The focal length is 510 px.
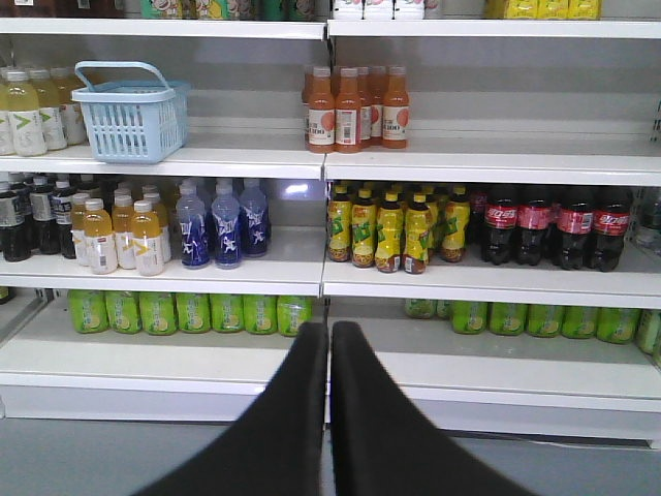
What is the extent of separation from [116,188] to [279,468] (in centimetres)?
141.2

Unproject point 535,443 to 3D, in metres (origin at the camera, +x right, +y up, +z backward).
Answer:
(0.533, -0.536, -1.314)

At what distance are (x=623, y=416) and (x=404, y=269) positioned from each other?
2.253 ft

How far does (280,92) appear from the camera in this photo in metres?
1.429

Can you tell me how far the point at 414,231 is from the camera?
1248 mm

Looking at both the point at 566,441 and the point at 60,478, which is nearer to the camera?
the point at 60,478

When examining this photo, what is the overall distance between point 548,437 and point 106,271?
1200mm

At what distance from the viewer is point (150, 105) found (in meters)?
1.073

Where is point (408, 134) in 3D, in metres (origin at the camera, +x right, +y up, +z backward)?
(0.230, 0.280, -1.441)

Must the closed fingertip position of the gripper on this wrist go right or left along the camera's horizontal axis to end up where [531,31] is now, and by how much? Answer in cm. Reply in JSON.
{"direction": "right", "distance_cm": 40.0}

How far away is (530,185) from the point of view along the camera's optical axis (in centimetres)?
131.2

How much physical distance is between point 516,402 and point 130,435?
37.15 inches

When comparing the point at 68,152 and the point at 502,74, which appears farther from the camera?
the point at 502,74

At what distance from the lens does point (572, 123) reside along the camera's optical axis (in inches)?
55.05

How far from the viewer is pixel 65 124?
1.256 meters

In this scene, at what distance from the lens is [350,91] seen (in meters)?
1.202

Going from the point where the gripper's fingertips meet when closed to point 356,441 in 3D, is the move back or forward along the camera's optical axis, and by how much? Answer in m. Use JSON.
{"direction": "back", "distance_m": 0.047}

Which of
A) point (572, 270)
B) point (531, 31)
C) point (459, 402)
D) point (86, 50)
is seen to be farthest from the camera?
point (86, 50)

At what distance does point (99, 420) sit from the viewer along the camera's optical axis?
1389 mm

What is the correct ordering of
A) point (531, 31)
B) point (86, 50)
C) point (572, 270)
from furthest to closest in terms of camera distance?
1. point (86, 50)
2. point (572, 270)
3. point (531, 31)

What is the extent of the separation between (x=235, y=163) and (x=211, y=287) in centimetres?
28.2

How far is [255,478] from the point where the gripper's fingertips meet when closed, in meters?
0.060

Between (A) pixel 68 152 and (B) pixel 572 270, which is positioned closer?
(A) pixel 68 152

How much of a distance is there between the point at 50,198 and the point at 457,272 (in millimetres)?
1047

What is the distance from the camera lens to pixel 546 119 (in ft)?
4.599

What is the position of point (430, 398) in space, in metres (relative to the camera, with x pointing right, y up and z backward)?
(0.236, -0.377, -1.175)

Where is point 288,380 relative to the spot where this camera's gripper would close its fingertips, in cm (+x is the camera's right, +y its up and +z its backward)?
(-0.7, 0.4, 2.8)
